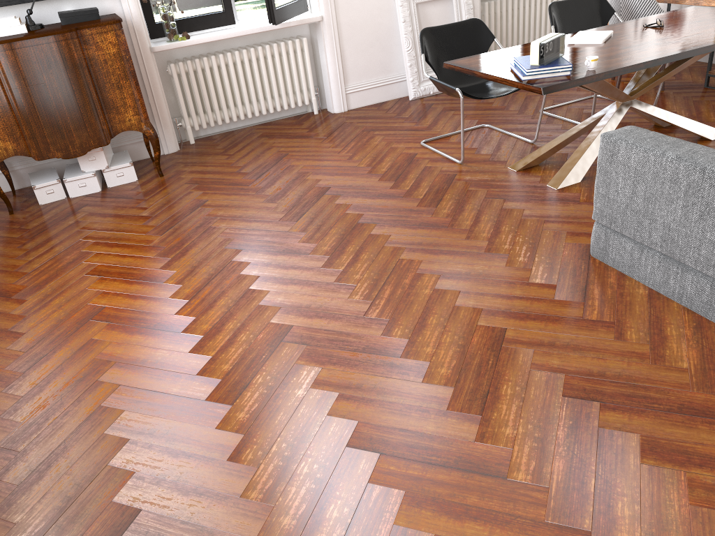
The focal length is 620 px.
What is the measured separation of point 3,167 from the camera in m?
4.98

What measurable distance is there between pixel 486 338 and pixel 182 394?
1.32 m

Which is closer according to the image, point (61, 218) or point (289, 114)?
point (61, 218)

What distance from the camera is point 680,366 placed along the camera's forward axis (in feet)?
7.88

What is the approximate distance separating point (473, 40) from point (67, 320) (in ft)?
11.5

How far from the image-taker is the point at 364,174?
15.0ft

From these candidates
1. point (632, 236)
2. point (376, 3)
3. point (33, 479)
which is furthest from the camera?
point (376, 3)

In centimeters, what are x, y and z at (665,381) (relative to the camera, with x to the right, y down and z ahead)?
(117, 38, 234)

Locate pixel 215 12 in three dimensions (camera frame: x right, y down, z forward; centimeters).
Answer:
(-127, -241, 554)

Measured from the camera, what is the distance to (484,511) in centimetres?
194

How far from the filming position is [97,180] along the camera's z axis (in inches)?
192

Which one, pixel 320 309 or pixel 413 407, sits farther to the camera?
pixel 320 309

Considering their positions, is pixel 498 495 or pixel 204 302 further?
pixel 204 302

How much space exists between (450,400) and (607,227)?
1.31m

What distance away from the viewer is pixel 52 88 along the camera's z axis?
441cm

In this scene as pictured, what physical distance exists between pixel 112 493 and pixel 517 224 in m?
2.52

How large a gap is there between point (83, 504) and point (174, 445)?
0.36 meters

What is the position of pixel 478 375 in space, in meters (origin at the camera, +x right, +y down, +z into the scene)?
(0.49, 0.38, 2.50)

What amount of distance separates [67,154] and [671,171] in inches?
160

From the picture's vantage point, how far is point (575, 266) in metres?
3.13

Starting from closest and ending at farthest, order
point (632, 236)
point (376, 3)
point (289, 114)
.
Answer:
point (632, 236) → point (376, 3) → point (289, 114)

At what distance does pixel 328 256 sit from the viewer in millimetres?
3530

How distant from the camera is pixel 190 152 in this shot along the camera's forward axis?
5.55m
